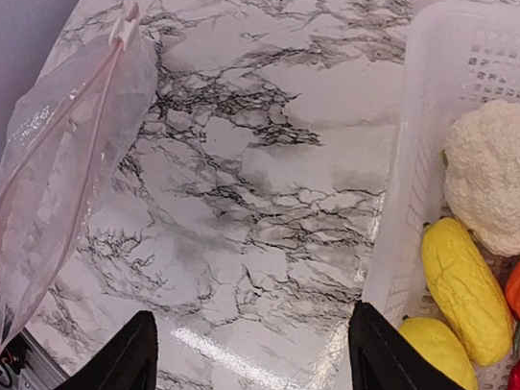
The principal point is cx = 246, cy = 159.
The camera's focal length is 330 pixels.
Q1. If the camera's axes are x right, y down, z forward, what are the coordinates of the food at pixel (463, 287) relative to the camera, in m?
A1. (0.146, 0.086, 0.178)

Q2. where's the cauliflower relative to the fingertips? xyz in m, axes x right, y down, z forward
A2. (0.165, -0.059, 0.077)

